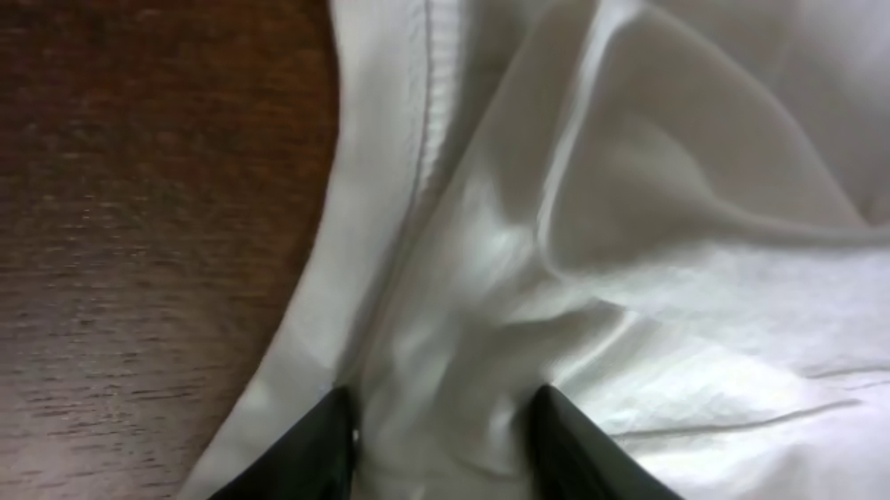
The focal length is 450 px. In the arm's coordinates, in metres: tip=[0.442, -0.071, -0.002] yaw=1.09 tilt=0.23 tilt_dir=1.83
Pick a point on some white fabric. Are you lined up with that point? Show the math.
White fabric: pixel (598, 209)
Going straight down, the gripper lands at: (443, 410)
Gap right in the picture ≈ 0.030 m
Gap up in the picture ≈ 0.043 m
Picture right, in the arm's axes = (cos(yaw), sin(yaw)) = (cos(1.09), sin(1.09)) = (0.462, 0.887)
Picture up, in the arm's axes = (-sin(yaw), cos(yaw)) = (-0.887, 0.462)
Move = gap right × picture right + gap up × picture up = 0.030 × (0.462, 0.887) + 0.043 × (-0.887, 0.462) = (-0.024, 0.046) m
Target = tip + move = (0.442, -0.071) + (-0.024, 0.046) = (0.418, -0.025) m
Length of the move = √((-0.024)² + 0.046²) = 0.052 m
Lined up (within 0.02 m)? 0.052 ≥ 0.02, so no
